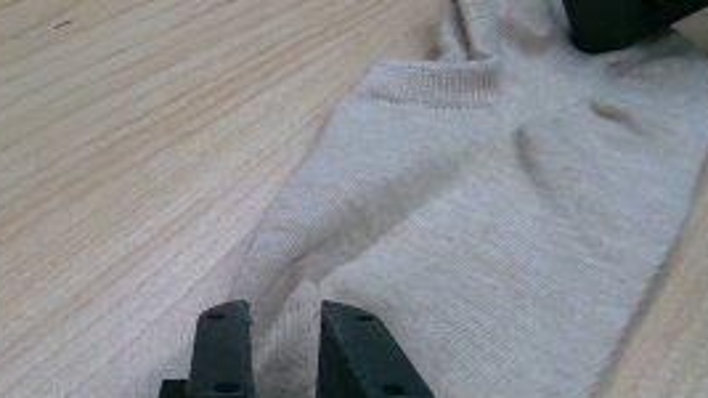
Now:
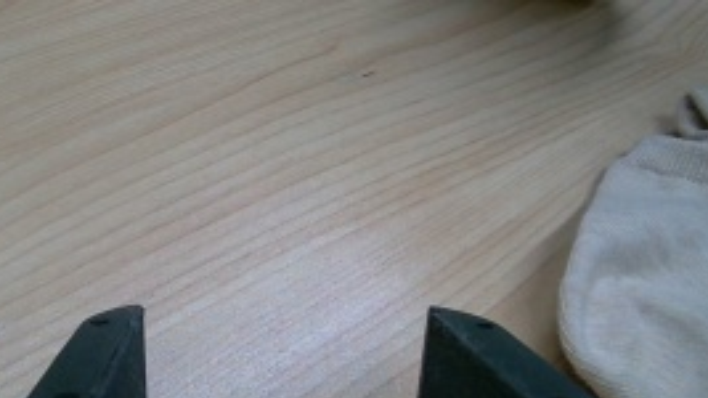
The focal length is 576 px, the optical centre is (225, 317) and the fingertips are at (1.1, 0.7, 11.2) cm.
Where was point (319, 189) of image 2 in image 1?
out of view
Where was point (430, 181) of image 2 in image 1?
[108, 160]
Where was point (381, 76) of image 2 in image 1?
[80, 25]
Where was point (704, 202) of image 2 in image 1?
[440, 131]
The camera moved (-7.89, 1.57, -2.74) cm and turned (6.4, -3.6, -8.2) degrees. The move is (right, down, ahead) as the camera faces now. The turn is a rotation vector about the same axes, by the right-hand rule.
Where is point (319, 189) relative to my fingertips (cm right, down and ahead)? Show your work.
Same point in image 1: out of view, so can't triangulate
Estimated depth: about 17.2 cm
Right of the camera = (x - centre x) * depth / focal length = (319 - 225) * 17.2 / 576 = 2.8 cm
Down from the camera = (y - centre y) * depth / focal length = (189 - 317) * 17.2 / 576 = -3.8 cm
From the fingertips = (right, down, depth) - fingertips = (2.8, -3.8, 17.2) - (1.1, 0.7, 11.2) = (1.7, -4.5, 6.0) cm
Between the fingers? no
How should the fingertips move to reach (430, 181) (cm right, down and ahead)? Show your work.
Same point in image 1: (108, 160)
Lens distortion: small
With the camera's turn undone = (108, 160) rotated by (-6.4, 3.6, 8.2) degrees = (166, 216)
Disparity in x = 166 - 430 = -264 px
Pixels from centre = 166 - 225 = -59 px
Depth = (focal length * move right - pixels from centre * move ahead) / disparity = (576 * (-7.89) - (-59) * (-2.74)) / (-264) = (-4544.64 - 161.66) / (-264) = -4706.3 / (-264) = 17.8 cm
Right of the camera = (x - centre x) * depth / focal length = (430 - 225) * 17.8 / 576 = 6.3 cm
Down from the camera = (y - centre y) * depth / focal length = (181 - 317) * 17.8 / 576 = -4.2 cm
From the fingertips = (right, down, depth) - fingertips = (6.3, -4.2, 17.8) - (1.1, 0.7, 11.2) = (5.2, -4.9, 6.6) cm
Between the fingers? no
